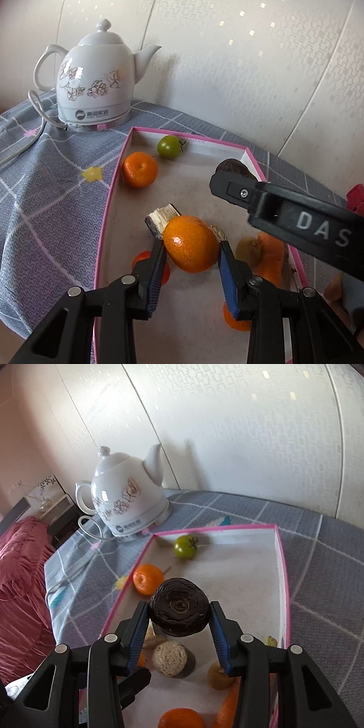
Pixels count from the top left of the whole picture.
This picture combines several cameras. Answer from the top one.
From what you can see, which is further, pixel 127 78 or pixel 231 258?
pixel 127 78

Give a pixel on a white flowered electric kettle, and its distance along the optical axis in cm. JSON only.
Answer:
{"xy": [98, 84], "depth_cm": 22.7}

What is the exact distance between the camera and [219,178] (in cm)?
12.8

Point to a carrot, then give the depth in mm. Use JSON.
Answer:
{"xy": [270, 262], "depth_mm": 148}

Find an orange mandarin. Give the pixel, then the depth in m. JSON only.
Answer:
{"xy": [191, 244], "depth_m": 0.102}

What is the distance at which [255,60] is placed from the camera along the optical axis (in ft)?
0.93

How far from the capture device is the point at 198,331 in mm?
110

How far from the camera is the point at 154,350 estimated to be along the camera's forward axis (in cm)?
9.2

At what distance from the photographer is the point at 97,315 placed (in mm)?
61

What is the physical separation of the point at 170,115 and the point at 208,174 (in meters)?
0.19

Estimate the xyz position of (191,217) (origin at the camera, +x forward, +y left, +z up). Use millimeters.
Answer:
(117, -6, -23)

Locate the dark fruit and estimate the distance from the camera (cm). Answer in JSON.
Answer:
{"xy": [232, 166], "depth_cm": 14.1}

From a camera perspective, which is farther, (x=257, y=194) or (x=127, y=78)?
(x=127, y=78)

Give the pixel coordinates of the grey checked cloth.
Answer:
(28,198)

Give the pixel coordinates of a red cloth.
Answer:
[360,198]

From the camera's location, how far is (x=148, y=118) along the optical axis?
0.34m

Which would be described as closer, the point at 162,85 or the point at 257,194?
the point at 257,194

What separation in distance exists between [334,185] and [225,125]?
318 millimetres

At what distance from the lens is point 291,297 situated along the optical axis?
60mm

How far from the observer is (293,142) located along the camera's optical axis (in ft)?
1.13

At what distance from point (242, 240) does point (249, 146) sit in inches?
9.82

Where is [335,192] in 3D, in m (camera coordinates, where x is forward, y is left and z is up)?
(0.351, -0.396, -0.017)

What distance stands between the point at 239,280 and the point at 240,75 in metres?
0.37
